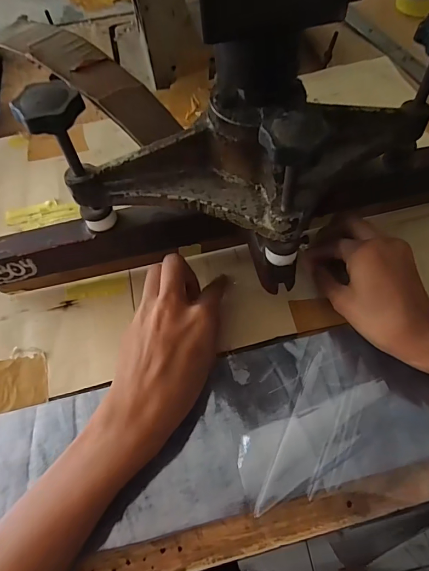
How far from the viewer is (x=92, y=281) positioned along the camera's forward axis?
13.51 inches

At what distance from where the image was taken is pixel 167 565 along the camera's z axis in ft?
0.77

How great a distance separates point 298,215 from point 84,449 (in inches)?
7.46

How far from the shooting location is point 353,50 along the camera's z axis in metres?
0.48

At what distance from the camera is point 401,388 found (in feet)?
0.89

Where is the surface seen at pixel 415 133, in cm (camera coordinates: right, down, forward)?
(15.1, -11.4, 27.9)

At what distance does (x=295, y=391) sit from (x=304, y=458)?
4.6 centimetres

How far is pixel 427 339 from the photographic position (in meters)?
0.24

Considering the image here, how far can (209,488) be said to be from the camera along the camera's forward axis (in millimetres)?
247

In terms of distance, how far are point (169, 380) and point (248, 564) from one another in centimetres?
94.2

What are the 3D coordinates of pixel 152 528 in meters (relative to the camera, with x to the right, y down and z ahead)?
(-0.039, 0.153, 0.239)

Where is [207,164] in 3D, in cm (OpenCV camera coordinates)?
(-0.4, -8.3, 26.3)

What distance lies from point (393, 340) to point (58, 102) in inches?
9.78

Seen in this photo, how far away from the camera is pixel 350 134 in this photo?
10.00 inches

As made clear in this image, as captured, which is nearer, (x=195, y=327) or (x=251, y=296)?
(x=195, y=327)

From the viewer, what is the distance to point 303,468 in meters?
0.24

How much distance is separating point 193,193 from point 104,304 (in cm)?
13.6

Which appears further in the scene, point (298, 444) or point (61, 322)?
point (61, 322)

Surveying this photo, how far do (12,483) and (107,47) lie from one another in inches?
22.23

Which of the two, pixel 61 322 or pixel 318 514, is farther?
pixel 61 322

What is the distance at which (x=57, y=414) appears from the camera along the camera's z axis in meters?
0.28
